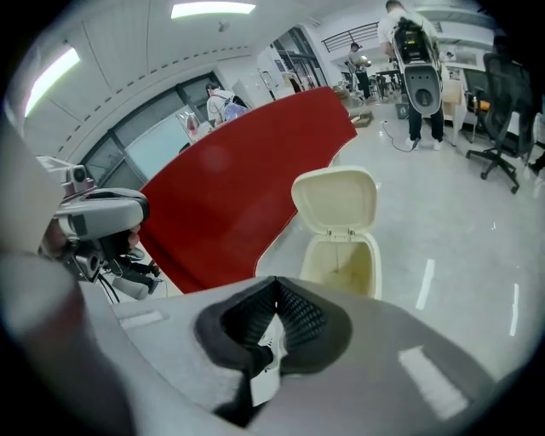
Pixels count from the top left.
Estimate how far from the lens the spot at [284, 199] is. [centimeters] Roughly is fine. 37
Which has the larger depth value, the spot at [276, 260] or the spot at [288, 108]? spot at [276, 260]
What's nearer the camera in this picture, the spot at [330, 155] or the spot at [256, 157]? spot at [256, 157]
